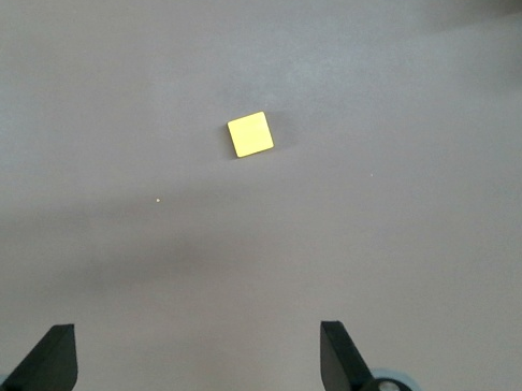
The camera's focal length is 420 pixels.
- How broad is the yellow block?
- ~2.1 in
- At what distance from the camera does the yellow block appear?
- ~21.9 in
